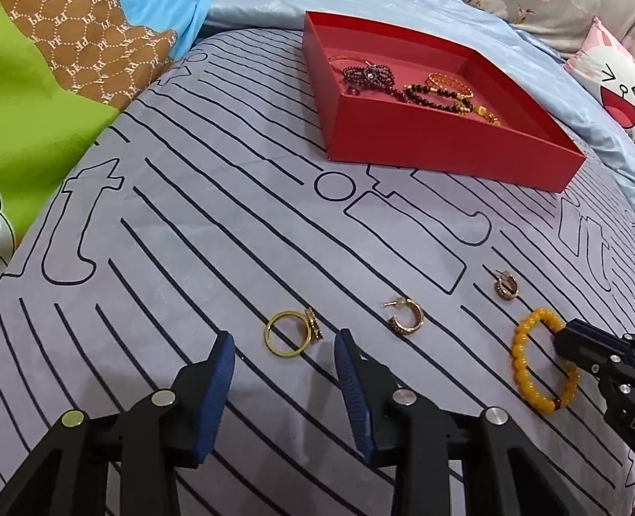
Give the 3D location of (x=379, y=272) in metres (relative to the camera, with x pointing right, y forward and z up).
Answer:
(0.032, 0.159, -0.007)

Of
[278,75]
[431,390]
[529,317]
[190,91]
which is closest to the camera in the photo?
[431,390]

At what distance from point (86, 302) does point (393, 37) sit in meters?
0.42

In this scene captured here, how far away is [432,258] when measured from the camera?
0.17m

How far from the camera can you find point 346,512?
9.5 centimetres

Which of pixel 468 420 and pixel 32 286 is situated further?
pixel 32 286

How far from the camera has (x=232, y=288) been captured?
0.14 m

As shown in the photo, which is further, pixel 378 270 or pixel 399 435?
pixel 378 270

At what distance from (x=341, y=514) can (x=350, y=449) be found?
29 mm

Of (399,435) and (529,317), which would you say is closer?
(399,435)

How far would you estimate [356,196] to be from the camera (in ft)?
0.61

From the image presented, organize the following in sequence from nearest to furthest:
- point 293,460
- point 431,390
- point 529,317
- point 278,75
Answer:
1. point 293,460
2. point 431,390
3. point 529,317
4. point 278,75

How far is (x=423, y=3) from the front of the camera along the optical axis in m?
0.62

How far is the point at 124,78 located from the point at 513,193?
368 mm

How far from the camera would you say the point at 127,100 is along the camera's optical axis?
230 millimetres

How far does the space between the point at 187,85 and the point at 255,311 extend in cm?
22.1

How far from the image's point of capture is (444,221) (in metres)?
0.19

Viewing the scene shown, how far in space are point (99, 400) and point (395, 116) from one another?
0.694 ft

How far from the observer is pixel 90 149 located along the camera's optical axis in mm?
175

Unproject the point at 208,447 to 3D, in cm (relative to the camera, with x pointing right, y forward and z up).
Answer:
(-2.7, 6.7, -4.9)

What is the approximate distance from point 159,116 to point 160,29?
0.19m

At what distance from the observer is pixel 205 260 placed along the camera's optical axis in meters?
0.15

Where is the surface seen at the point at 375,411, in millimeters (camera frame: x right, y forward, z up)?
(16, 76, -40)
